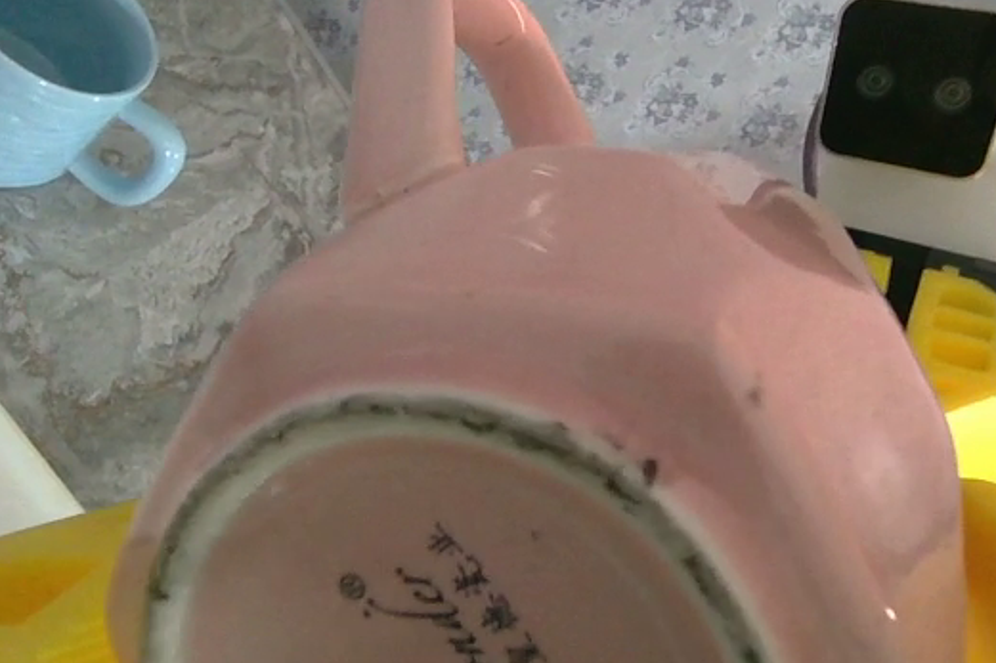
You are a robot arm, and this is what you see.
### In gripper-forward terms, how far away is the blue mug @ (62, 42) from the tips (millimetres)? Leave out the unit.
319

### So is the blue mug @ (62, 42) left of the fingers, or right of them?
left

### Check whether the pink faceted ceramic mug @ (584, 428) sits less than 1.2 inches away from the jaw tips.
no

